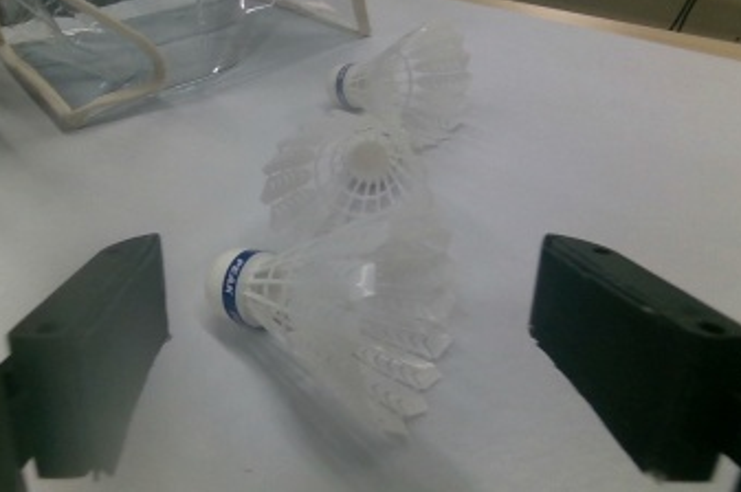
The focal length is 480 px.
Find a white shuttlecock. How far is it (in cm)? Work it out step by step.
Location: (427, 71)
Edges: (387, 48), (433, 143)
Span in pixels = √((433 - 387)² + (143 - 48)²) = 106 px
Actual span ≈ 5.7 cm
Distance = focal length × actual span / span in pixels = 480 × 5.7 / 106 = 25.8 cm
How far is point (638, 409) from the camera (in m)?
0.073
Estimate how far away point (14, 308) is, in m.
0.182
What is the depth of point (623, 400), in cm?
7.6
